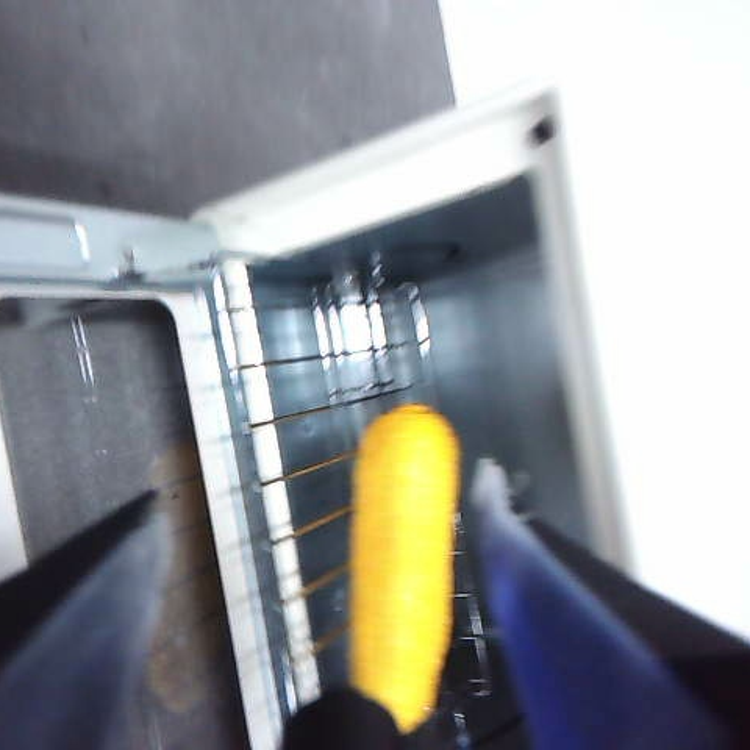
| approx. length of the corn seen at (403, 564) | 13.0 centimeters. |
| the corn seen at (403, 564) est. width | 4.5 centimeters. |
| camera depth of the corn seen at (403, 564) | 29.4 centimeters. |
